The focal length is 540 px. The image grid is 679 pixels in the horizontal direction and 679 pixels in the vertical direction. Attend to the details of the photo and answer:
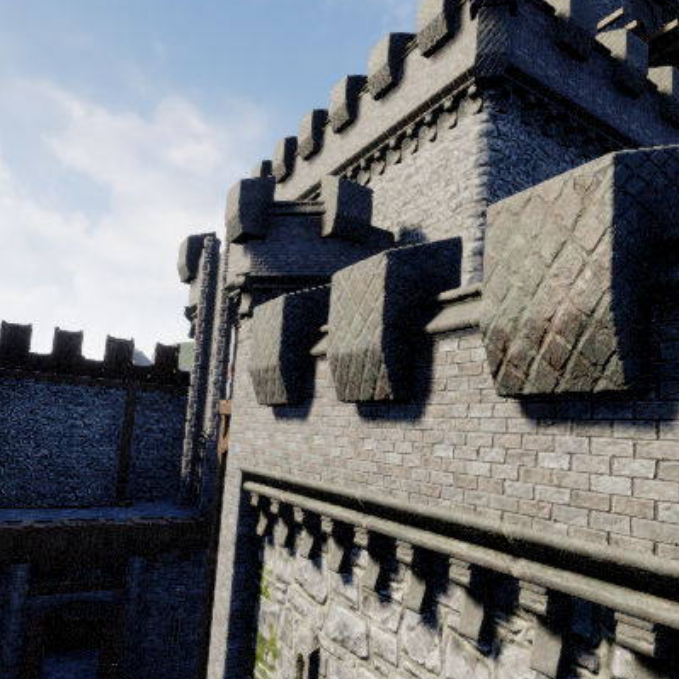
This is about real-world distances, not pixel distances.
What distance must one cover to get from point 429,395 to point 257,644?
737cm

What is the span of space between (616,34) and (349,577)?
20.4 metres

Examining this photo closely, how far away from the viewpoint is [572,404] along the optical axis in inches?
181

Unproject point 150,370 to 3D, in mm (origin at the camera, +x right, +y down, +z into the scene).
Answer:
(-8670, 1519, 26037)

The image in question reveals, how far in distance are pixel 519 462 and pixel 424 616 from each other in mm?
2830

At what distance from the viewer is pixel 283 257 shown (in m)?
18.9

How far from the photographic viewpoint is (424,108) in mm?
18686

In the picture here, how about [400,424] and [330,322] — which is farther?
[330,322]

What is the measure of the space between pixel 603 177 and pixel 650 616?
3329 mm

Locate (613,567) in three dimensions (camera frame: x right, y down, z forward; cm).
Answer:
(217, 180, 400)

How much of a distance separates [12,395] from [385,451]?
20595 mm

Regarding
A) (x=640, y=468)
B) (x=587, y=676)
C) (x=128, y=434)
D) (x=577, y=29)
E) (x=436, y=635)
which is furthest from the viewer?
(x=128, y=434)

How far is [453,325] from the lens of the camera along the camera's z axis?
6.01 m

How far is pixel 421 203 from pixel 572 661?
15798 millimetres

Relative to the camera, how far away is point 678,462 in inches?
147

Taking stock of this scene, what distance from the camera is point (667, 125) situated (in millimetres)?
20736

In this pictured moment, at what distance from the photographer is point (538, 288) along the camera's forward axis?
4.49m

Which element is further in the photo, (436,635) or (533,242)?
(436,635)

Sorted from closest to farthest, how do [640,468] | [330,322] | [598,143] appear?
[640,468] → [330,322] → [598,143]

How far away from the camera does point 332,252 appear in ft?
60.6

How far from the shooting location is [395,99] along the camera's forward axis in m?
20.3

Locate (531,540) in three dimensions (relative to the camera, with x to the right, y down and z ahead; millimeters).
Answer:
(1740, 1810, 4645)

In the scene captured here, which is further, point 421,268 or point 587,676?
point 421,268
